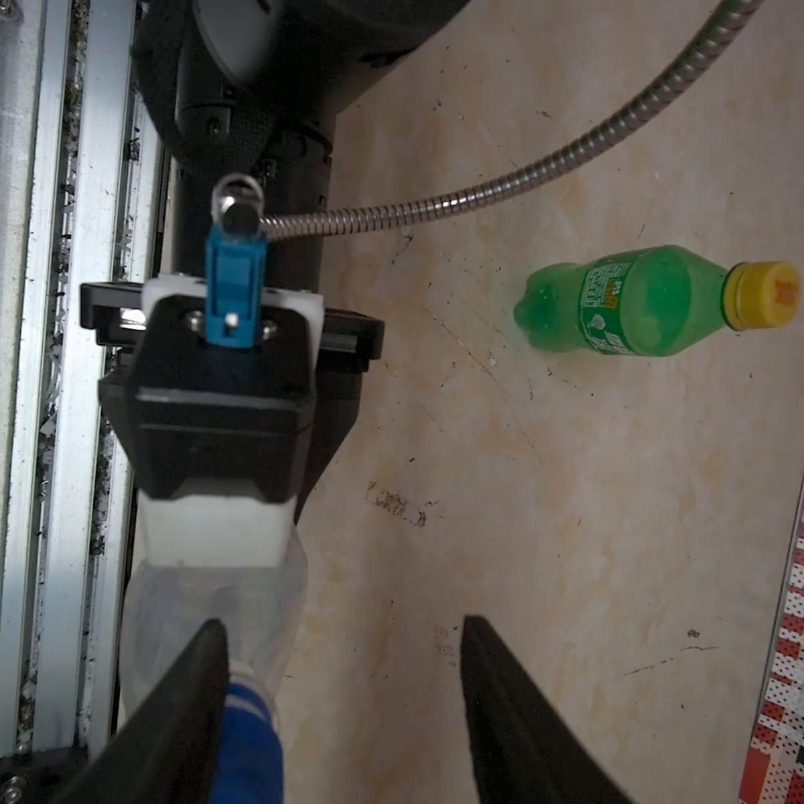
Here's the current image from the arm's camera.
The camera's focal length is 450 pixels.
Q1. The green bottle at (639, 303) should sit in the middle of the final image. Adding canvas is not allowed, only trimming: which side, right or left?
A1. left

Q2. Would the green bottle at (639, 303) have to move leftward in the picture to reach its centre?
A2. yes

